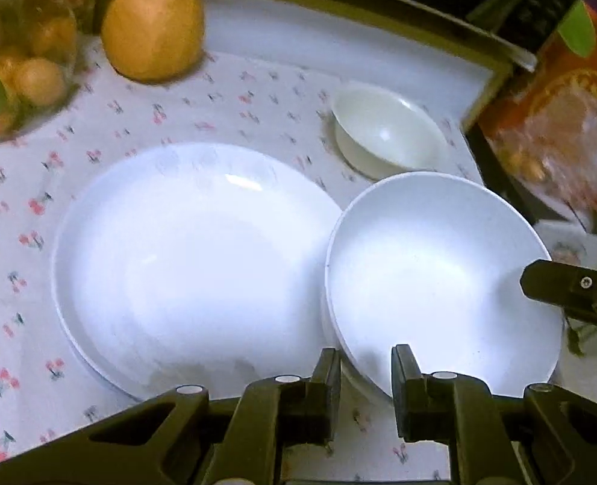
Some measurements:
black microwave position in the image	No black microwave visible.
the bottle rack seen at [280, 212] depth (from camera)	No bottle rack visible.
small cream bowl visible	1.
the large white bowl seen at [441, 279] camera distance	213 millimeters.
